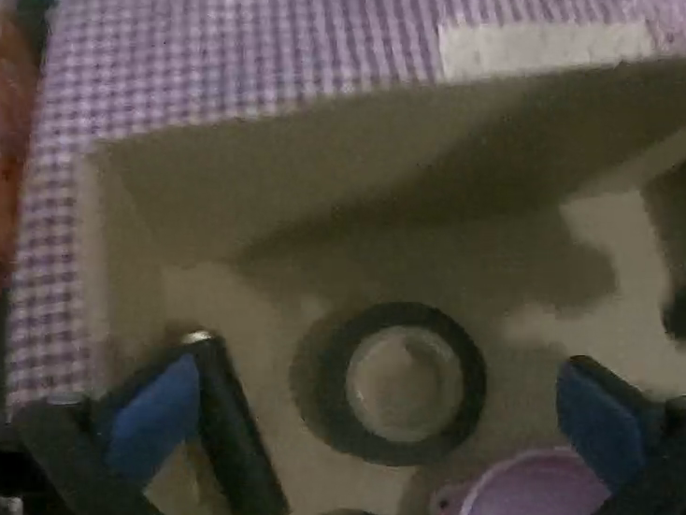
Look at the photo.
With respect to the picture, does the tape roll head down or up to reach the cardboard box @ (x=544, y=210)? Up
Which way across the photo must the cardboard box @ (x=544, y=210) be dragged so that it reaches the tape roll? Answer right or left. Left
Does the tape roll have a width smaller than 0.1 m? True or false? True
